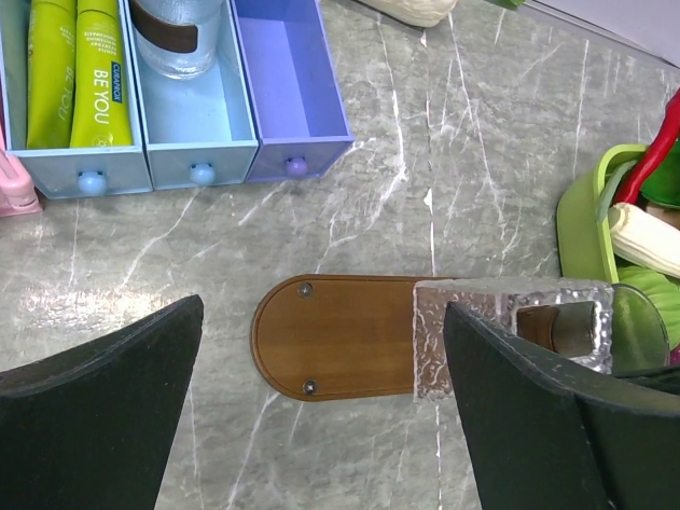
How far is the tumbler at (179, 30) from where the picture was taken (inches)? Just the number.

12.1

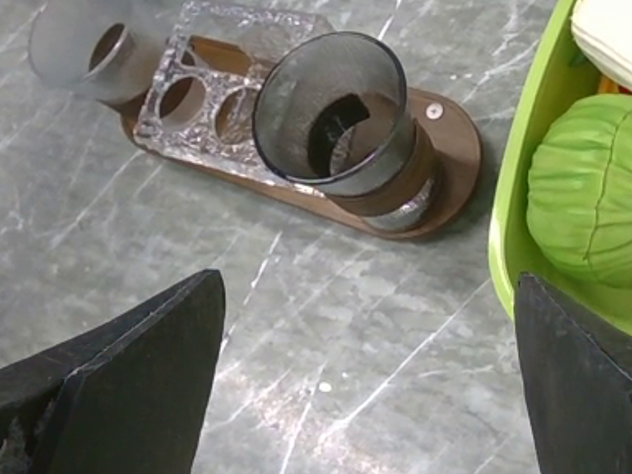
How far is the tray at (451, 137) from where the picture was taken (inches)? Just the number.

15.7

